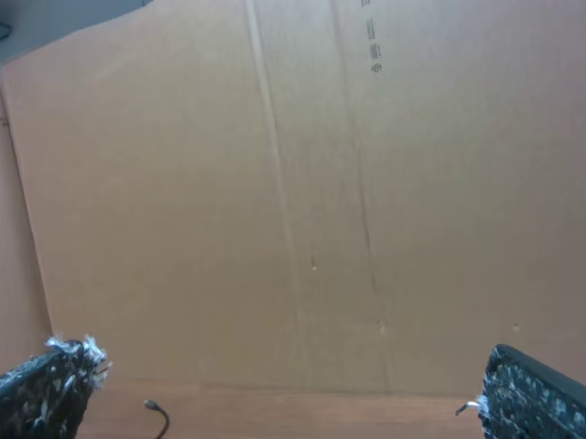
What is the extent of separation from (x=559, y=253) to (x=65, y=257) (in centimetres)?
98.4

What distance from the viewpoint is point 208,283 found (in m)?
0.765

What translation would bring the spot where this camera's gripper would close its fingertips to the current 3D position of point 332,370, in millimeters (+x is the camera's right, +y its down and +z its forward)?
(67, 221, 577)

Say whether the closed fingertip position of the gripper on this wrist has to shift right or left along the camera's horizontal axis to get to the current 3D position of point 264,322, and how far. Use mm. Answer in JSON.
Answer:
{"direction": "left", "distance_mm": 52}

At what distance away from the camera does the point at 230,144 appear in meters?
0.707

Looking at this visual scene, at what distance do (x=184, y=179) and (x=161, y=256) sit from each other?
0.170 meters

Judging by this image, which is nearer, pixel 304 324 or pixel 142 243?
pixel 304 324

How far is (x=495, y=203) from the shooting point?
54.0 centimetres

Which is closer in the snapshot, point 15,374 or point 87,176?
point 15,374

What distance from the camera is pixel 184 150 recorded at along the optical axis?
0.751 m

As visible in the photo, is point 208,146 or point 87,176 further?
point 87,176

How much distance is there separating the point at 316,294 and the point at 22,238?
0.817m

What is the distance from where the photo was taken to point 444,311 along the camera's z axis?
583 mm

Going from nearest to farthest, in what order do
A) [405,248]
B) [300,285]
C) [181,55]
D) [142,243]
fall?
[405,248] → [300,285] → [181,55] → [142,243]

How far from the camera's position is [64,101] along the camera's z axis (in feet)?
2.862

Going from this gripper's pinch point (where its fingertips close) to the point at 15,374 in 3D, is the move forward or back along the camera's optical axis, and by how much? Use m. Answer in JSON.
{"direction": "back", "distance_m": 0.022}

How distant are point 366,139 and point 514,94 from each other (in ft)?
0.669

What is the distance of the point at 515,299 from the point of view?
542 millimetres

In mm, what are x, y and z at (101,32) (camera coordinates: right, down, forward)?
(-390, -383, 803)

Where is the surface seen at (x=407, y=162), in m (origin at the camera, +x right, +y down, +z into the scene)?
(0.168, -0.084, 0.583)

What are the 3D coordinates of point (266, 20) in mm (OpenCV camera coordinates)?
(-43, -328, 648)

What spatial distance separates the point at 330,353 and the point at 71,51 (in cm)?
81.5

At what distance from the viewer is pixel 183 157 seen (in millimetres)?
755

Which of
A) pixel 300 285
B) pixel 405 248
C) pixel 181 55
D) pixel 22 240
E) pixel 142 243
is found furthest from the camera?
pixel 22 240

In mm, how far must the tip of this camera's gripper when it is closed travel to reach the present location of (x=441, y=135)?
532

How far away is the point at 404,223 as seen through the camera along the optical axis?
595mm

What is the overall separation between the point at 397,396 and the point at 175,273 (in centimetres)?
46.9
